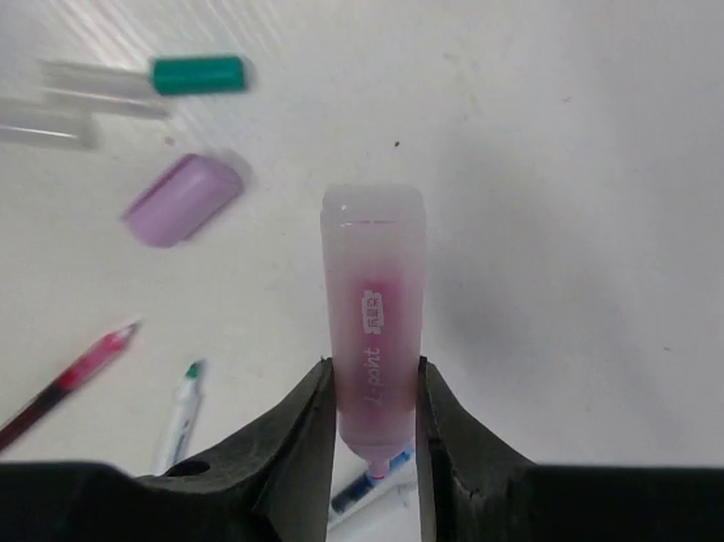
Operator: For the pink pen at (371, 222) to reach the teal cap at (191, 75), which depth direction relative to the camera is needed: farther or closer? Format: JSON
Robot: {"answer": "farther"}
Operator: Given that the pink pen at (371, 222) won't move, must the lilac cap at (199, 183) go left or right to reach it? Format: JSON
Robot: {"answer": "right"}
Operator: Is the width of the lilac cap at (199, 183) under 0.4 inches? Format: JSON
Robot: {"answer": false}
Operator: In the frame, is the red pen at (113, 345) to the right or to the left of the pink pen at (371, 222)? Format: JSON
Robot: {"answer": "left"}
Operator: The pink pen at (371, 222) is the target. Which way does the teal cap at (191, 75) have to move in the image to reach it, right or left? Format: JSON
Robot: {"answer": "right"}
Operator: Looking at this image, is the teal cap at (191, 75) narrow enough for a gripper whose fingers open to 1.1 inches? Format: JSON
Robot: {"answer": true}
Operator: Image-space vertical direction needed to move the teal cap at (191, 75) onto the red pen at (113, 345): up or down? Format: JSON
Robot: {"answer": "down"}
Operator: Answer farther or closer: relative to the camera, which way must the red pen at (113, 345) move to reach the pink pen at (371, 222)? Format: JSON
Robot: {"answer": "closer"}
